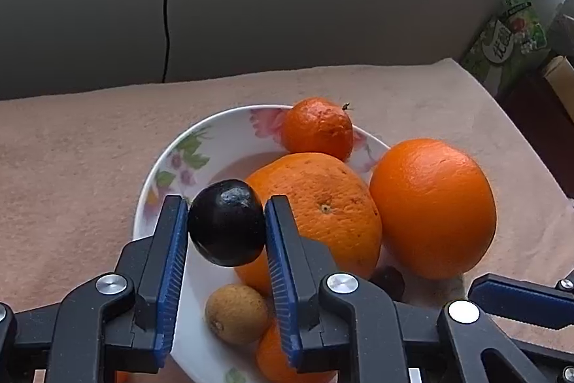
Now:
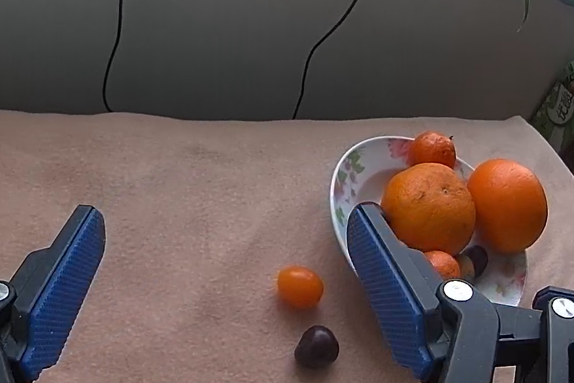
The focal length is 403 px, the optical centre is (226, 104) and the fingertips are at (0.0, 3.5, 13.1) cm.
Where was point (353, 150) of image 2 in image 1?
[187, 135]
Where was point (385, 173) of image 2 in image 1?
[246, 162]
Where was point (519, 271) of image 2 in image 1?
[453, 295]
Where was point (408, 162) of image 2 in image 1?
[281, 145]
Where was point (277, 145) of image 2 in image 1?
[93, 127]
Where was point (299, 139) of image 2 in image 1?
[128, 115]
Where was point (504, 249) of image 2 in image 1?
[430, 275]
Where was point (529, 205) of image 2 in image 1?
[468, 218]
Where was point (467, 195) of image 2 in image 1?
[367, 207]
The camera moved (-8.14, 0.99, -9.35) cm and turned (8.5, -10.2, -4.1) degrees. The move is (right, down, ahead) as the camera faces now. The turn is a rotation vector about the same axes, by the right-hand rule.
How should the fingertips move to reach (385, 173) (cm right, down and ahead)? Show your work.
Same point in image 1: (246, 162)
Lens distortion: too large to triangulate
Depth ≈ 30.2 cm
Right of the camera ≈ 12.8 cm
Down from the camera ≈ 5.6 cm
From the fingertips = (right, down, depth) − fingertips = (12.8, 5.6, 30.2) − (0.0, 3.5, 13.1) = (12.8, 2.1, 17.1) cm
Between the fingers? no
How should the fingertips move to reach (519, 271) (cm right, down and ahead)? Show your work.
Same point in image 1: (453, 295)
Lens distortion: large, but it has little effect on this depth
Corrected for the turn = (453, 295) rotated by (-8.5, 10.2, 4.1) degrees = (569, 431)
Disparity in y = 431 − 271 = 160 px
Pixels from centre = 431 − 104 = 327 px
Depth = (focal length × move down − pixels from centre × move ahead) ÷ disparity = (403 × 0.99 − 327 × (-9.35)) ÷ 160 = (398.97 − (-3057.45)) ÷ 160 = 3456.42 ÷ 160 = 21.6 cm
Right of the camera ≈ 21.3 cm
Down from the camera ≈ 12.1 cm
From the fingertips = (right, down, depth) − fingertips = (21.3, 12.1, 21.6) − (0.0, 3.5, 13.1) = (21.3, 8.6, 8.5) cm
Between the fingers? no
